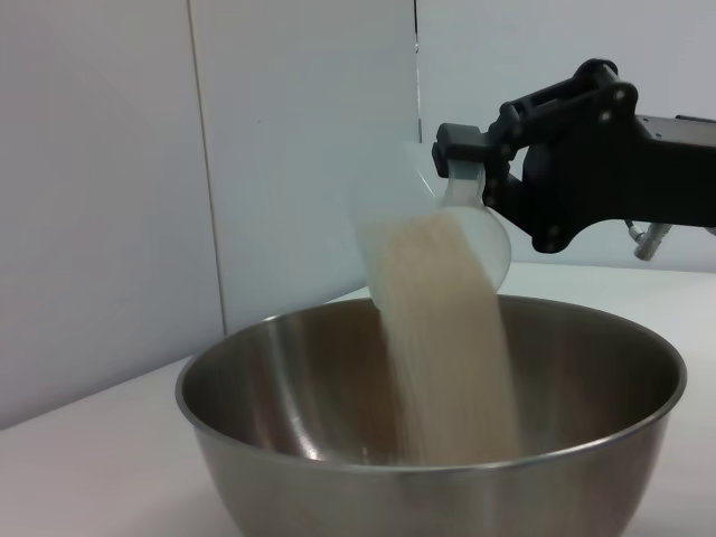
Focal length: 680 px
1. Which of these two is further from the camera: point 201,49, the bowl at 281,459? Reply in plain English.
Comparing the bowl at 281,459 and point 201,49, the more distant object is point 201,49.
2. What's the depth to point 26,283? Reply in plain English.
The distance between the lens and point 26,283 is 514 mm.
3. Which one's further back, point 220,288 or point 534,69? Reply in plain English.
Of point 220,288 and point 534,69, the one with the larger depth is point 534,69.
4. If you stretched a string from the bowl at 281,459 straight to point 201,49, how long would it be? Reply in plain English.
Going straight from the bowl at 281,459 to point 201,49 covers 507 mm.
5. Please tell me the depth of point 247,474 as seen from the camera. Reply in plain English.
The camera's distance to point 247,474 comes out to 239 mm.
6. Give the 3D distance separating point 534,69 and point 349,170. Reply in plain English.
Measured point to point, point 534,69 and point 349,170 are 270 mm apart.
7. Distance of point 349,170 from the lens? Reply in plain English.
In this image, the depth of point 349,170 is roughly 842 mm.
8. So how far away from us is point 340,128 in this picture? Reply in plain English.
Point 340,128 appears at a camera distance of 823 mm.
